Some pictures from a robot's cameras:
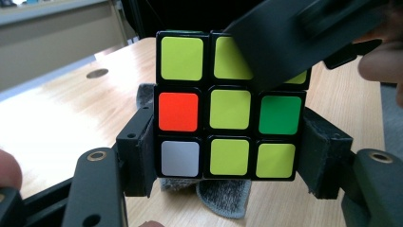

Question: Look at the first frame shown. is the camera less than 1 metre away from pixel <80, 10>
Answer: No.

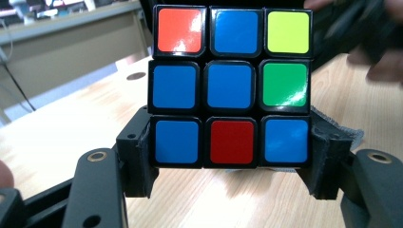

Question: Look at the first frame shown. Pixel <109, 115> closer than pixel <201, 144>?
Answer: No.

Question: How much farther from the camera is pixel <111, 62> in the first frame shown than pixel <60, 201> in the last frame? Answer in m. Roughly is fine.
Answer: 0.45 metres.

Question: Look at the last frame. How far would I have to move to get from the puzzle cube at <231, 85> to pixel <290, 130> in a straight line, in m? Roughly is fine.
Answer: 0.03 metres.

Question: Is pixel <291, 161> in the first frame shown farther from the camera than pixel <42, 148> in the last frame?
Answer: No.

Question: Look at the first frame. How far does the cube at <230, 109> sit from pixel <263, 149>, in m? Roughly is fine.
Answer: 0.02 metres.

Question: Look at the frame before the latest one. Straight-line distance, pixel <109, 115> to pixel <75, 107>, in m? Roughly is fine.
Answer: 0.08 metres.

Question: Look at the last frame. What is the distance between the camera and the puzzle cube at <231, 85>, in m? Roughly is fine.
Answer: 0.08 metres.

